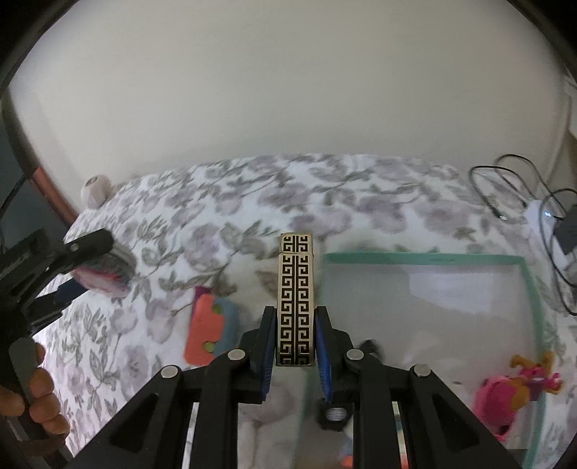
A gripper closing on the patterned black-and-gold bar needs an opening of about 1.9 centimeters.
